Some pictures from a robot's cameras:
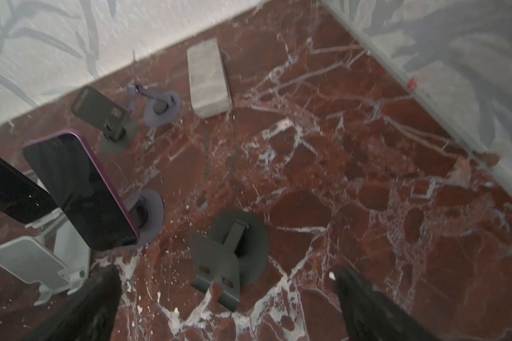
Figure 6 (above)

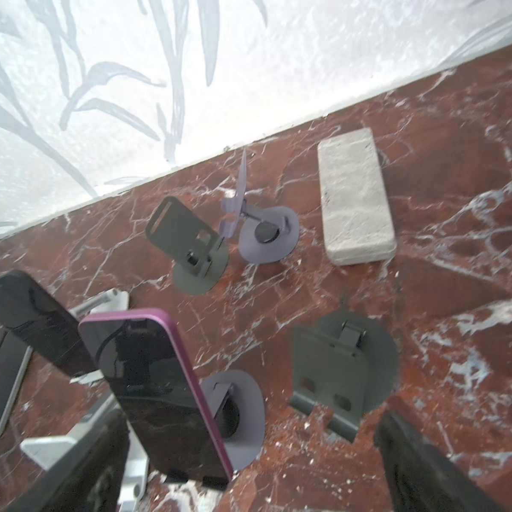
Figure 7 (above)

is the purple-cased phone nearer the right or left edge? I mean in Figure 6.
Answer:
left
